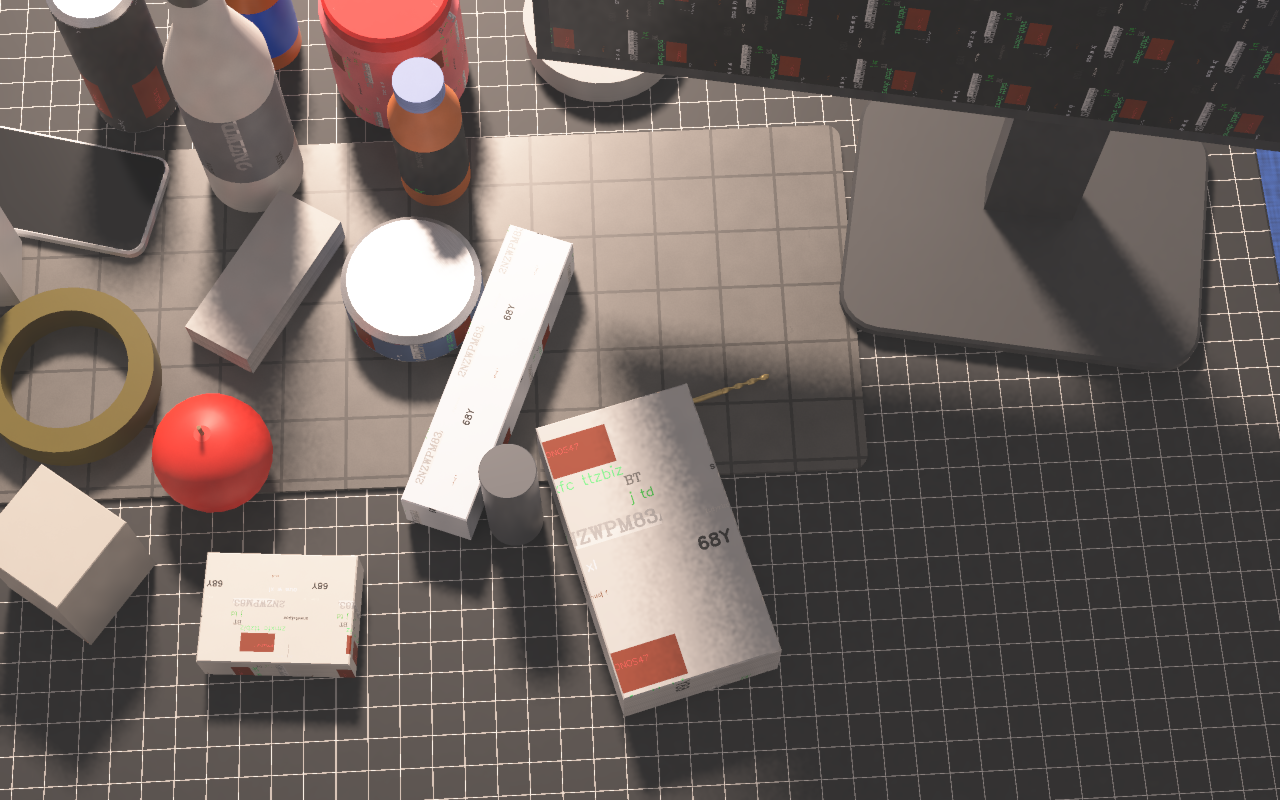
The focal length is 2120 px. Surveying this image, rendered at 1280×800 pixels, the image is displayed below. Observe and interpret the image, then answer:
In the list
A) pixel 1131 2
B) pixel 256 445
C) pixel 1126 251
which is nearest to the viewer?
pixel 1131 2

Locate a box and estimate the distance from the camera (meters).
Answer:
[489,380], 1.245 meters

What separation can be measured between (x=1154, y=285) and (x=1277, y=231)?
2.572 ft

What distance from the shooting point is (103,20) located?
1.23 metres

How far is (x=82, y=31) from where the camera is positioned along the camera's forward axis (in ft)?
4.04

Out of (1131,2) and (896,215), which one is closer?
(1131,2)

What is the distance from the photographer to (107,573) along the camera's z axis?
119.0 centimetres

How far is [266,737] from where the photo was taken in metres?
1.21

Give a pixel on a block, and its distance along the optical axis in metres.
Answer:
[69, 554], 1.167 metres

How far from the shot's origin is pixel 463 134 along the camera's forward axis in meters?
1.28

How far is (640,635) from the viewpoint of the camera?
118.4 cm

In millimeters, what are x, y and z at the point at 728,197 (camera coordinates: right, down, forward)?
(56, -127, 1331)

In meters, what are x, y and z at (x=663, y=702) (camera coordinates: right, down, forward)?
(0.013, 0.172, 1.207)

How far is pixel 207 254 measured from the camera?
131.6 centimetres

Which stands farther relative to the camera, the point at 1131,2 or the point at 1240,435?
the point at 1240,435

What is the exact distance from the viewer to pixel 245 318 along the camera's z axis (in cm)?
127.6

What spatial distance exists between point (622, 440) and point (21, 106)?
46.0 centimetres

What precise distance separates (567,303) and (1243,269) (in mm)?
420

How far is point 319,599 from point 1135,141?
1.905 feet
